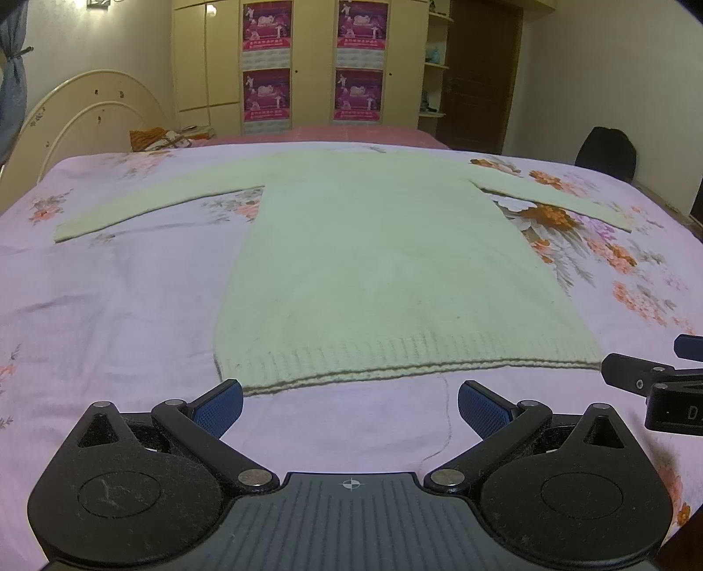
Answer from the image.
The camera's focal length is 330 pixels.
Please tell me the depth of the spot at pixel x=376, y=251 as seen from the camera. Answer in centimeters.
33.7 centimeters

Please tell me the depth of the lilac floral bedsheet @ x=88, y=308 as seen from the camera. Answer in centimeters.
25.5 centimeters

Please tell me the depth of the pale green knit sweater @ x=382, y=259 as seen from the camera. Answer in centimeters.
32.5 centimeters

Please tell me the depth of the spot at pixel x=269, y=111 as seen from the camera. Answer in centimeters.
247.7 centimeters

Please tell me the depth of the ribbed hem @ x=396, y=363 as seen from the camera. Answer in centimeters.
22.6 centimeters

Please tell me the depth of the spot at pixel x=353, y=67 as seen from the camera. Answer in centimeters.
229.1 centimeters

